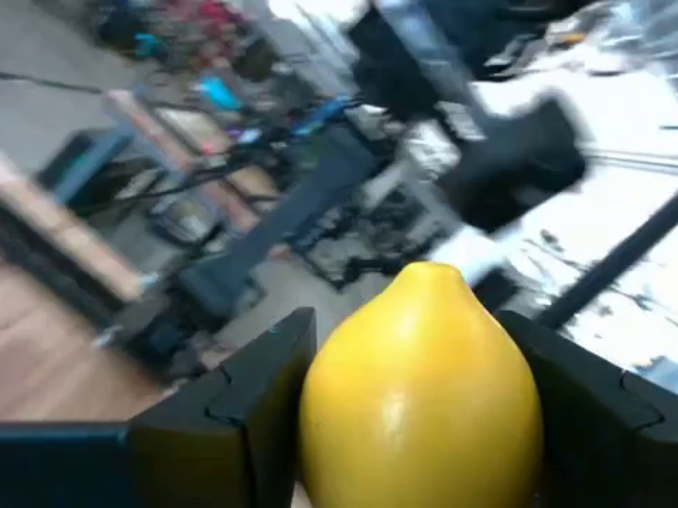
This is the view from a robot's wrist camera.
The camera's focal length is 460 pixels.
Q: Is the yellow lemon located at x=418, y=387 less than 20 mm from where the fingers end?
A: Nope
